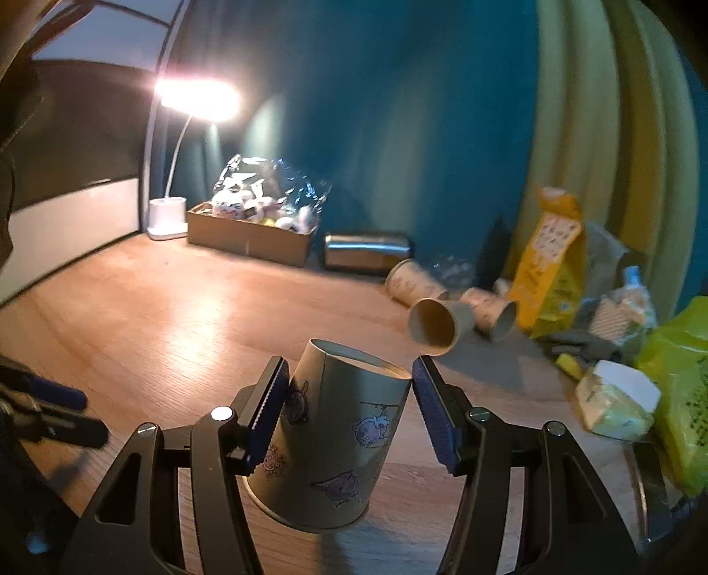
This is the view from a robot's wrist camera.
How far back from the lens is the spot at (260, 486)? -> approximately 9.8 cm
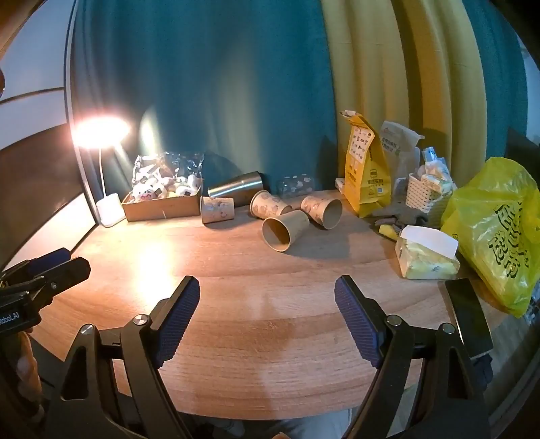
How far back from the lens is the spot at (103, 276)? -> approximately 34.9 cm
